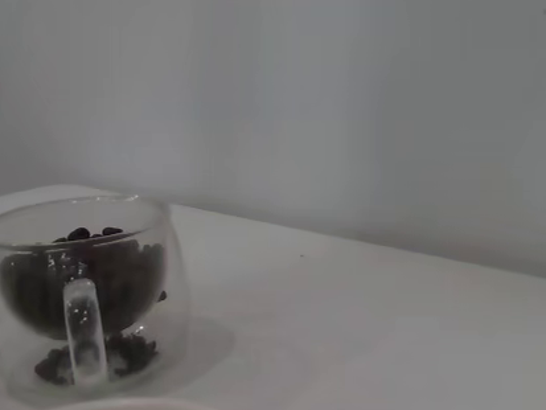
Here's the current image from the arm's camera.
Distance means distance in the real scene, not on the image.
The point at column 399, row 101 and the point at column 390, row 159 are 47 mm apart.
The point at column 148, row 16 has a depth from the camera of 695 mm.
In this photo, of the point at column 79, row 105 and the point at column 390, row 159, the one closer to the camera is the point at column 390, row 159.
Along the depth axis, the point at column 237, row 46 lies beyond the point at column 393, row 16 by 96 mm.
Comparing the point at column 399, row 101 with the point at column 451, row 367, the nearer to the camera is the point at column 451, row 367.
